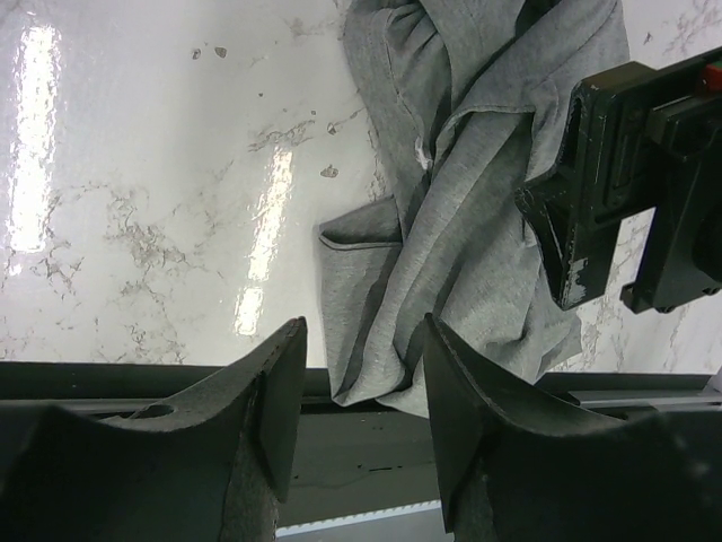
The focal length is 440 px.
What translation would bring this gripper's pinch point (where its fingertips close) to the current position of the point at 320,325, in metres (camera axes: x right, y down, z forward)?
(-0.031, 0.019, 0.162)

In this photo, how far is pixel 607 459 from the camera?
1.65 inches

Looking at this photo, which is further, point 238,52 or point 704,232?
point 238,52

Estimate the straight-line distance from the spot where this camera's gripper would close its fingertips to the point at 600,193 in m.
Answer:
0.090

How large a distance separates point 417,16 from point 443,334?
18.3 cm

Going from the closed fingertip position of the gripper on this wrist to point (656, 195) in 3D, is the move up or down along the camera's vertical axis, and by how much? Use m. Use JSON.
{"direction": "up", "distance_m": 0.045}

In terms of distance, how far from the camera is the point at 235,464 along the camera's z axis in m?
0.072

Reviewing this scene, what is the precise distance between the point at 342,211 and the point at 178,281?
107 millimetres

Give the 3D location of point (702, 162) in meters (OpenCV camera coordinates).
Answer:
(0.094, -0.031, 0.123)

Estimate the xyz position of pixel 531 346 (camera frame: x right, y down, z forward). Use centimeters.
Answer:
(11.4, 5.1, 30.5)

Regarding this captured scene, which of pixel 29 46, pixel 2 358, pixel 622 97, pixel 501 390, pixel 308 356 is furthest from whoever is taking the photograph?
pixel 308 356

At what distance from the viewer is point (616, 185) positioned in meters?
0.143

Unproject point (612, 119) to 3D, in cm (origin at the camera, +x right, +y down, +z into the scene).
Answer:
(7.0, -4.4, 12.6)

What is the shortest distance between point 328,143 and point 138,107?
101 millimetres

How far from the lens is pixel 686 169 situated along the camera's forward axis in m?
0.128

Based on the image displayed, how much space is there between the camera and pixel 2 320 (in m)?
0.225

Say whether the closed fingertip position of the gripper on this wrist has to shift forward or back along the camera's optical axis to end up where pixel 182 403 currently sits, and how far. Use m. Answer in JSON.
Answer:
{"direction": "back", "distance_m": 0.071}

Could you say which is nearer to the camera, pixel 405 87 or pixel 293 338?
pixel 293 338

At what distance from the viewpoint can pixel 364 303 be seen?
30.0 cm

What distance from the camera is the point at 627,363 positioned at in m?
0.522

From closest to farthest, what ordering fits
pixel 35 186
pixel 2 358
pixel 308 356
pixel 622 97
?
pixel 622 97
pixel 35 186
pixel 2 358
pixel 308 356

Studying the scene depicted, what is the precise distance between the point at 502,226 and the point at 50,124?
248 mm

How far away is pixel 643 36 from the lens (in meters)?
0.332

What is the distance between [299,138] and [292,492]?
277 millimetres

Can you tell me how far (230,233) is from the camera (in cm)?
25.8

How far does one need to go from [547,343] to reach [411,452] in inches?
6.34
